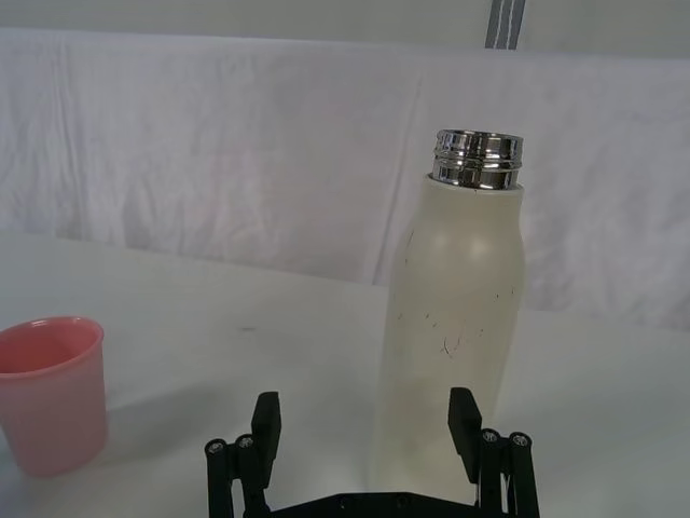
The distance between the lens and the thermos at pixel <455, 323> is 20 centimeters.
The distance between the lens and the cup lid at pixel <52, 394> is 25 centimeters.
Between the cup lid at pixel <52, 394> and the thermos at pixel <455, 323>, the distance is 23 centimeters.
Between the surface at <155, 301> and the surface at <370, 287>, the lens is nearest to the surface at <155, 301>.
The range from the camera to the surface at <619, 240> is 55 centimeters.
